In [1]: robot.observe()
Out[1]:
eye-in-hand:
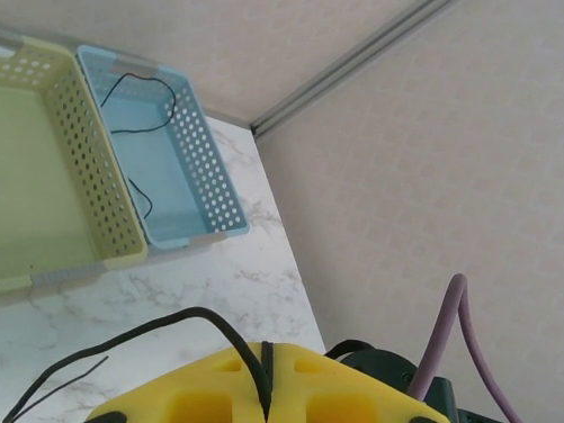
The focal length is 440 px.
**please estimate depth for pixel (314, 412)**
about 7.0 centimetres

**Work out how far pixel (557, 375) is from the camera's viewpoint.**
about 70.2 centimetres

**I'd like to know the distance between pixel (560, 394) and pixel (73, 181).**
about 79.9 centimetres

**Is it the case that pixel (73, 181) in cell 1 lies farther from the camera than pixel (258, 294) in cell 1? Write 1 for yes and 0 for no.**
0

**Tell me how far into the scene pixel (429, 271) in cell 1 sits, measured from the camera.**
about 82.9 centimetres

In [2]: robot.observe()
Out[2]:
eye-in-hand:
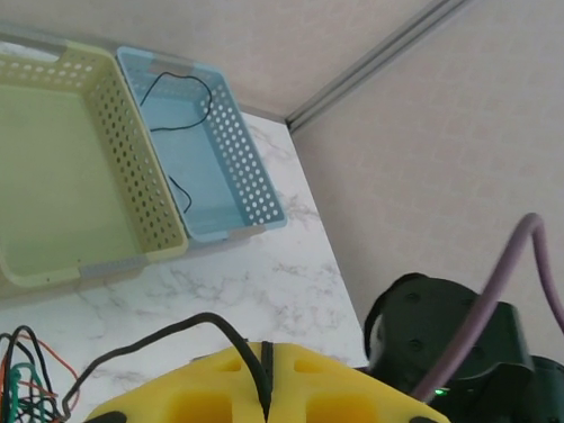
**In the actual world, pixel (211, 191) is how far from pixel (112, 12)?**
about 29.5 centimetres

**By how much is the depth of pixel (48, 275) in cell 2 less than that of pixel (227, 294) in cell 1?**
32.3 centimetres

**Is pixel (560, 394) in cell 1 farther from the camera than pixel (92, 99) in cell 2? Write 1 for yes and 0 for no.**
1

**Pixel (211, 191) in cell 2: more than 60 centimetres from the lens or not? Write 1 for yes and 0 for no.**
1

